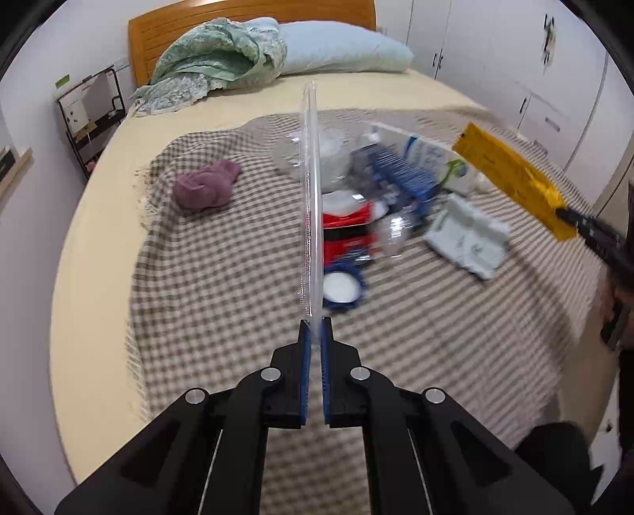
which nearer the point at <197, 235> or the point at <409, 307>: The point at <409, 307>.
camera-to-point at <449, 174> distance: 0.337 m.
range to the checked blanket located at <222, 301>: 0.241 m.
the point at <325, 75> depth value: 0.843 m.
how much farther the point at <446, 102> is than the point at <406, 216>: 0.488 m.
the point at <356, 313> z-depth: 0.241 m.
